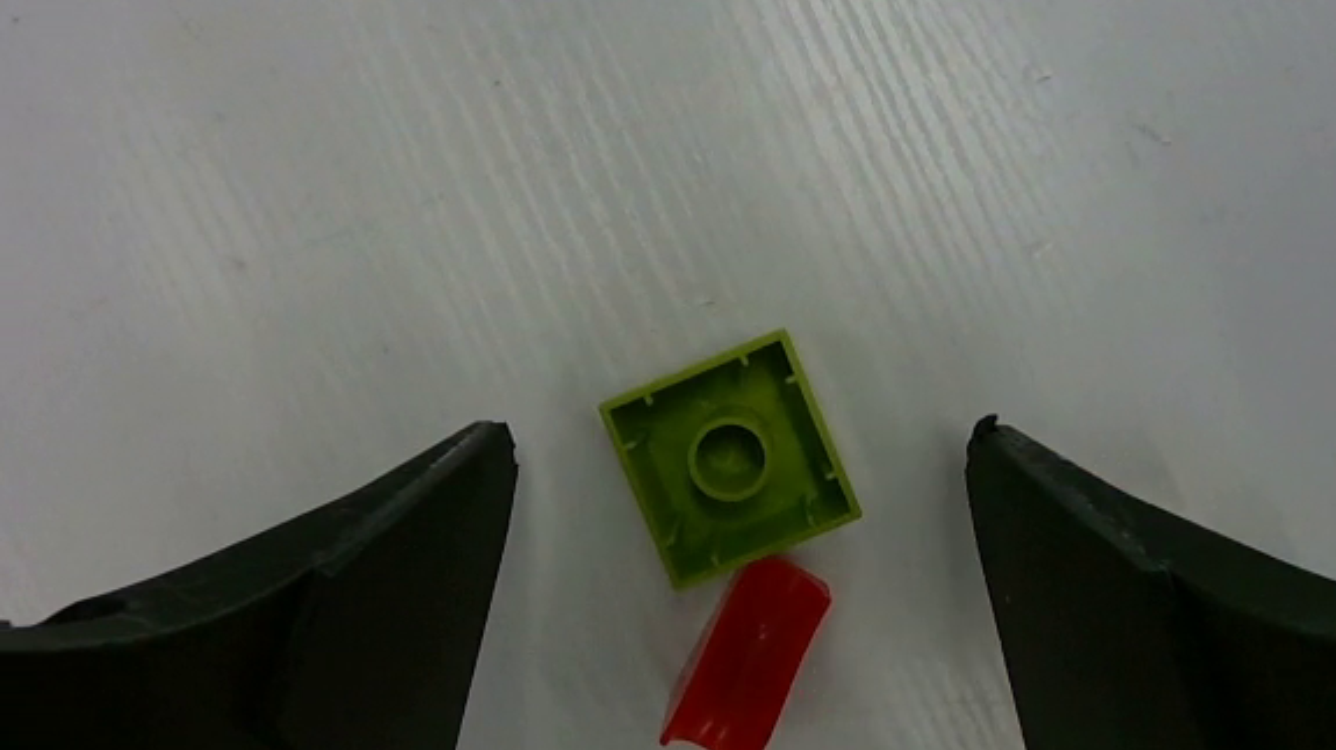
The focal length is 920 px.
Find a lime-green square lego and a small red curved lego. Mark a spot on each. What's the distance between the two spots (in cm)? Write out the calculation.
Lime-green square lego: at (728, 484), depth ≈ 14.6 cm
Small red curved lego: at (744, 665), depth ≈ 15.1 cm
Difference in the image plane ≈ 3.1 cm
Depth difference = 15.1 − 14.6 = 0.5 cm
Distance = √(difference in the image plane² + depth difference²) = √(3.1² + 0.5²) = 3.1 cm
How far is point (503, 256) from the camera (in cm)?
16.3
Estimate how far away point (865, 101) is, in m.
0.161
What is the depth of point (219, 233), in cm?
16.5
